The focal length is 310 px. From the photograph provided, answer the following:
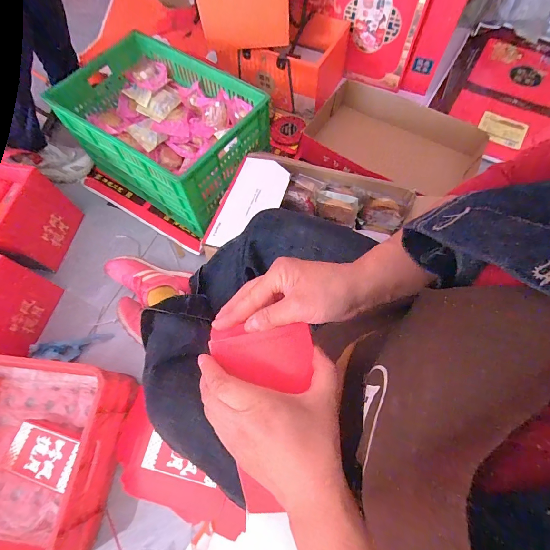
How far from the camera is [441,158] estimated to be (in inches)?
43.56

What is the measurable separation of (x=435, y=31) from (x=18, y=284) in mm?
1371

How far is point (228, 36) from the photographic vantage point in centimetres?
98.1

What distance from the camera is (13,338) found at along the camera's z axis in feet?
2.37

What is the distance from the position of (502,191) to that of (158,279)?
27.28 inches

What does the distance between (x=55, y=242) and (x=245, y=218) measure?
21.59 inches

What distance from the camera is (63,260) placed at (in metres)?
0.86

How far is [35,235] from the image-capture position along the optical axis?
0.81m

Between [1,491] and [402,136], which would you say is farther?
[402,136]

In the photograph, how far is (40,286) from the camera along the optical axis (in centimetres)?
79.3

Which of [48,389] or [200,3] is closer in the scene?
[48,389]

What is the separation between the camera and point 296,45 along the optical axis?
1102 millimetres

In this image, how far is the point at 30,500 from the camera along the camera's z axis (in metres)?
0.64

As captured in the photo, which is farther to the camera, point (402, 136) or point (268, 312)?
point (402, 136)

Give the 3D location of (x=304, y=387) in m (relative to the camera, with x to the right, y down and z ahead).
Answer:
(0.027, 0.105, 0.293)

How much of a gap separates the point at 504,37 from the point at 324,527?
5.523 ft

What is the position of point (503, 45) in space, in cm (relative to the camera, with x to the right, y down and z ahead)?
(87.7, -88.2, 120.5)

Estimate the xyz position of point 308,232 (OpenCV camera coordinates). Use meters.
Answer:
(0.050, -0.063, 0.470)

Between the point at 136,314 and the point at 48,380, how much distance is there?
0.27m

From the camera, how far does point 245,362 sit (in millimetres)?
285

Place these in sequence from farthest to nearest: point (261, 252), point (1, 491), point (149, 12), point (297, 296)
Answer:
point (149, 12) → point (1, 491) → point (261, 252) → point (297, 296)

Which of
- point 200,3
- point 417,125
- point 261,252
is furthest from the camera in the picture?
point 417,125

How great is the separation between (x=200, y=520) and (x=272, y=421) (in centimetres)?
54.6
